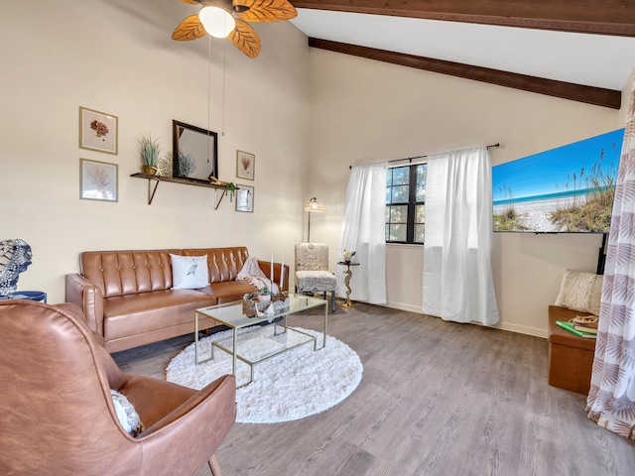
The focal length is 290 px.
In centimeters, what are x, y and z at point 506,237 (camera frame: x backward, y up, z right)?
(-343, 1, 220)

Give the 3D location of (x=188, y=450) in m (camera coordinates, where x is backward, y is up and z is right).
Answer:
(-0.94, -0.68, -0.41)

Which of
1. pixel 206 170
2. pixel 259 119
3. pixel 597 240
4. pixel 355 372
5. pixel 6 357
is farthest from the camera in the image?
pixel 259 119

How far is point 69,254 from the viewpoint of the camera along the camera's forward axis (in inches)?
108

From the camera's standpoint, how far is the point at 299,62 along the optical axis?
4996 mm

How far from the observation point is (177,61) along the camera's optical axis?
11.3ft

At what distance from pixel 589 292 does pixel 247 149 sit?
4194 millimetres

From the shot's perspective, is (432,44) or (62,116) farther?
(432,44)

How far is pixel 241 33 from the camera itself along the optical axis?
258 centimetres

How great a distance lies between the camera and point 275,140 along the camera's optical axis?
4.66 meters

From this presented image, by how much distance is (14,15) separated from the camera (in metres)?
2.41

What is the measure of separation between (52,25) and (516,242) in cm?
504

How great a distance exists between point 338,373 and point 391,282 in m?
2.27

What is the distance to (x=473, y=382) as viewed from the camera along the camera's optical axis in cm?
228

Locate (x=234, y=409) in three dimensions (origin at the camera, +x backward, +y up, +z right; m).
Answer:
(-1.16, -0.67, -0.33)

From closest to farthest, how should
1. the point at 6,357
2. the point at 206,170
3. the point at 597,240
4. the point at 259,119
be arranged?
the point at 6,357 → the point at 597,240 → the point at 206,170 → the point at 259,119

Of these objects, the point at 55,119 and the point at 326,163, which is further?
the point at 326,163

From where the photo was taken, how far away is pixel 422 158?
4035 millimetres

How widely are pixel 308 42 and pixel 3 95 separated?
428 centimetres

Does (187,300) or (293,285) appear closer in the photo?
(187,300)

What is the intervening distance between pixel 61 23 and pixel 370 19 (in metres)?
3.07

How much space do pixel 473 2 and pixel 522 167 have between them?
65.0 inches

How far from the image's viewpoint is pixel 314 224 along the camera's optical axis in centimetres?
520
